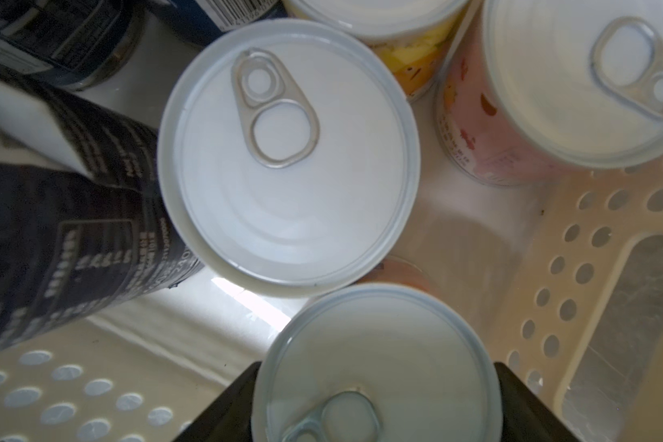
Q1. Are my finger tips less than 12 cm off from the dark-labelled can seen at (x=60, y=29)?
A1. No

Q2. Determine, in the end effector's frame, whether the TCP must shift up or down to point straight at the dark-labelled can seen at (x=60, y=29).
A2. Up

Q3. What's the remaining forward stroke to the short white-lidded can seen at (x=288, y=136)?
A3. 2.2 cm

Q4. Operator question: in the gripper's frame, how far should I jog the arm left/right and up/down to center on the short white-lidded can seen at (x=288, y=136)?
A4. Left by 2.6 cm, then up by 7.3 cm

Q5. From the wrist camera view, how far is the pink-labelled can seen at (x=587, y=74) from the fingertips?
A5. 11.4 cm

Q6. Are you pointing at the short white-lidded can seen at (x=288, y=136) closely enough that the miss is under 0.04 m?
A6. No

